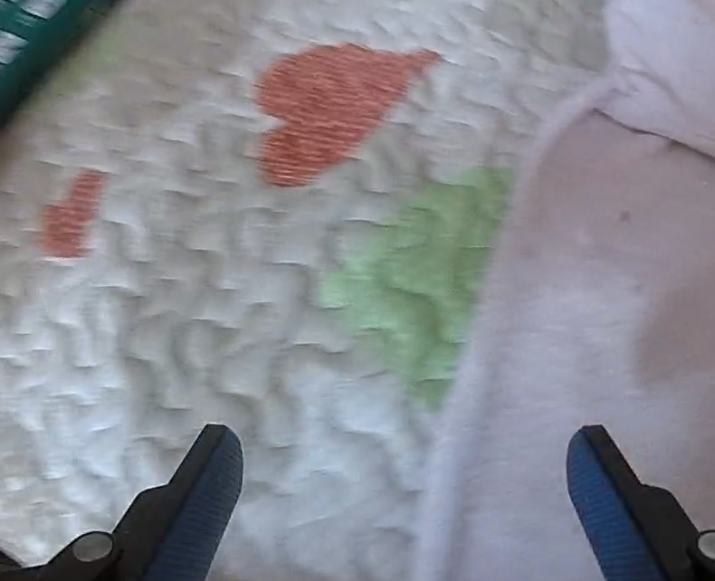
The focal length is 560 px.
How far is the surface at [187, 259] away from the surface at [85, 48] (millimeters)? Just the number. 209
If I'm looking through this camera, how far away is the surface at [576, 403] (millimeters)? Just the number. 152
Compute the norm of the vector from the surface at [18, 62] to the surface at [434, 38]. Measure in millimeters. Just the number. 253
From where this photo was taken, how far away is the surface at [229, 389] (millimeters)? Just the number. 182
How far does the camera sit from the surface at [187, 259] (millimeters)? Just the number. 211
